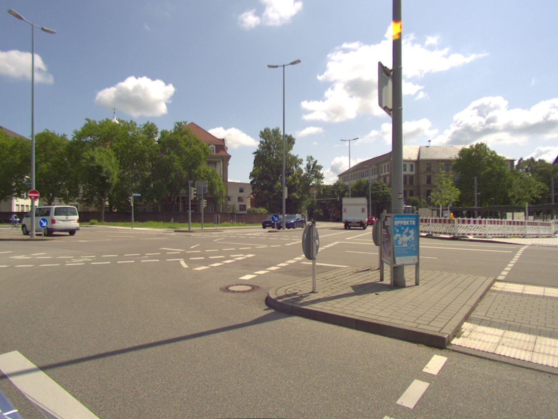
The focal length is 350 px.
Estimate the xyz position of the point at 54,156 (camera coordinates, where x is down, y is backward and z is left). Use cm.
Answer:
(-955, -6181, 4150)

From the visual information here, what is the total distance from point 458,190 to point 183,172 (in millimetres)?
45530

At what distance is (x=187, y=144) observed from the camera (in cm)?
6284

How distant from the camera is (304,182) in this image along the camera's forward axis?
79.9 m

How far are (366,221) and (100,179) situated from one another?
114 feet

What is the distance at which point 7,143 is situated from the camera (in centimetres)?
6438

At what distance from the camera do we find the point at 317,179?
80298 millimetres

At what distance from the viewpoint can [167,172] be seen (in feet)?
195

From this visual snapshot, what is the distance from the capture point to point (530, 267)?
9.27 m

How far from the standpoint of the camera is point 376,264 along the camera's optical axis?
10139 mm

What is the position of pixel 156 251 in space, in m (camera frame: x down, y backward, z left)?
(1.65, -13.69, 4.94)

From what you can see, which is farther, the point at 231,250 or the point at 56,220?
the point at 56,220

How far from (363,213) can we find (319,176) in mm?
48824

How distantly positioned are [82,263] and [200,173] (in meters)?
53.1

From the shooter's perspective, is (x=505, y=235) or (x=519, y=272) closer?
(x=519, y=272)

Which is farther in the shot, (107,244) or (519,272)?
(107,244)

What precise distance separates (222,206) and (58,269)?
58.9m

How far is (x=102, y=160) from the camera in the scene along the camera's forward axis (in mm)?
44731

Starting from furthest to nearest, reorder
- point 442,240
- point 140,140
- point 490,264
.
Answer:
point 140,140, point 442,240, point 490,264

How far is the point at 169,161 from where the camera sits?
59010 mm

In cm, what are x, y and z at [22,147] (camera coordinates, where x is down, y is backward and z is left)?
(-1049, -5820, 4482)

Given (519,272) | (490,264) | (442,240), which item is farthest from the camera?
(442,240)

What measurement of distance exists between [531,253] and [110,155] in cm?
5047
